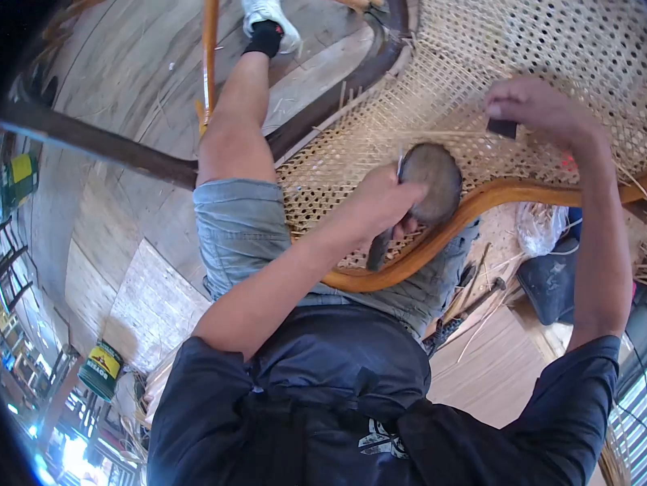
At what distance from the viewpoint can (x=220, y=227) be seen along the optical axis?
1.097 ft

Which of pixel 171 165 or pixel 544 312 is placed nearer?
pixel 171 165

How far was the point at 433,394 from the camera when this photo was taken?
527 mm

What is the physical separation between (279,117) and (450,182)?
505mm

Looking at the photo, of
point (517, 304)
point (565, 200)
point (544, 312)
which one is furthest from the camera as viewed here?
point (517, 304)

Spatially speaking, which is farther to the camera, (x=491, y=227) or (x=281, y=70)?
(x=281, y=70)

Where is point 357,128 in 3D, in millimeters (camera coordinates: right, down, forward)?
(49, -182, 363)

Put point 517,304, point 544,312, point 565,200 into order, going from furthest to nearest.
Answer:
point 517,304, point 544,312, point 565,200

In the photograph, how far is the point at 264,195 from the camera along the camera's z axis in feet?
1.139

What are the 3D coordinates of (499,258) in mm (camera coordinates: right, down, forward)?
(404, 33, 467)

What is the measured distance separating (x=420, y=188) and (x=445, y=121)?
0.150 meters

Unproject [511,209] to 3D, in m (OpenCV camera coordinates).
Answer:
(0.394, -0.075, 0.413)

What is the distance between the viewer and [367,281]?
338 mm

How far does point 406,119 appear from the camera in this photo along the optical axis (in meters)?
0.326

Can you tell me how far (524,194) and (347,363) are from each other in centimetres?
33.3

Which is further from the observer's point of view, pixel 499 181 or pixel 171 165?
pixel 171 165

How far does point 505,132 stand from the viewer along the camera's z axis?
7.74 inches

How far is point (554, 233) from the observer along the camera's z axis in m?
0.376

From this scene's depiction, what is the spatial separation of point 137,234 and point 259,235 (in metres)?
0.729

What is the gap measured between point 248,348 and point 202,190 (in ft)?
0.748

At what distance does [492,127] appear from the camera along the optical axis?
20.2 centimetres

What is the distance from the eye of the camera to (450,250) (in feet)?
1.085

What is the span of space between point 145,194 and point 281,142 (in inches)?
24.60
